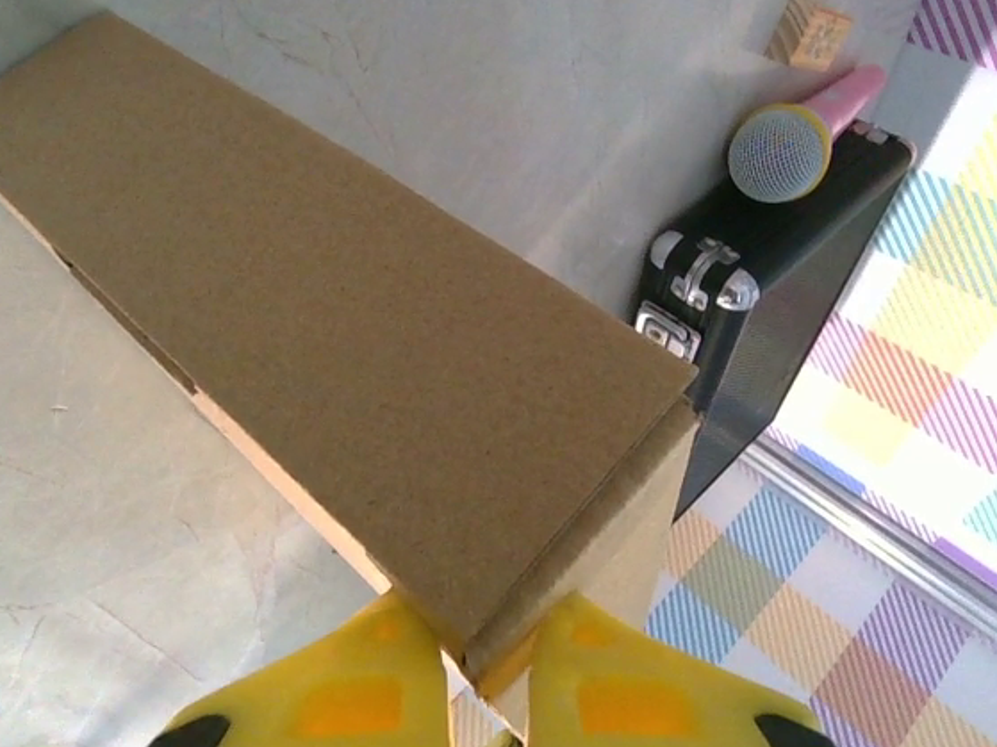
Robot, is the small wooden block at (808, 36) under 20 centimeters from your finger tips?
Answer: no
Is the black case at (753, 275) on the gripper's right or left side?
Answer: Right, no doubt.
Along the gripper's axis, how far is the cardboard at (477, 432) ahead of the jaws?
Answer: 0.7 centimeters from the fingertips.
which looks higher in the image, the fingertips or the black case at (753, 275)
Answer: The black case at (753, 275) is higher in the image.
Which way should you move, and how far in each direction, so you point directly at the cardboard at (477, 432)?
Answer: Move 0.2 centimeters left and 2.8 centimeters up to align with the cardboard at (477, 432).
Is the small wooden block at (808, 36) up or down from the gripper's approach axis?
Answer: In the gripper's own frame, pointing straight at the small wooden block at (808, 36) requires the gripper to move up.
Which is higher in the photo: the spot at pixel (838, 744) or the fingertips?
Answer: In the photo, the fingertips appear higher than the spot at pixel (838, 744).
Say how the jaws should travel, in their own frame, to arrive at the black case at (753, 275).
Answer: The hand-frame displacement from the fingertips to the black case at (753, 275) is 14.0 centimeters right, 3.9 centimeters down and 28.0 centimeters forward.
